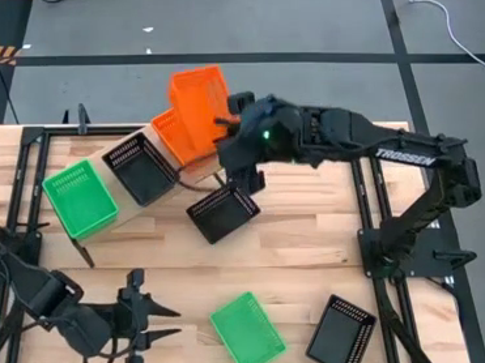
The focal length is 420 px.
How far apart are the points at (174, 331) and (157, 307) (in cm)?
5.2
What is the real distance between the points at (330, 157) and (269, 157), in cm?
10.6
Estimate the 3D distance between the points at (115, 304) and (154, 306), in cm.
7.4
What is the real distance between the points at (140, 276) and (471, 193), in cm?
55.6
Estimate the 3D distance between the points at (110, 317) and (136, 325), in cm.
6.4
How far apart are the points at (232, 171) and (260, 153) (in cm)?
5.8
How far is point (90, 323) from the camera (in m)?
0.603
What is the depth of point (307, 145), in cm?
60.8
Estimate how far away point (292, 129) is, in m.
0.618
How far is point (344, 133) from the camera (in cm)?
60.1
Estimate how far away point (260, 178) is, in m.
0.762
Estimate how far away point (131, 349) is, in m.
0.701
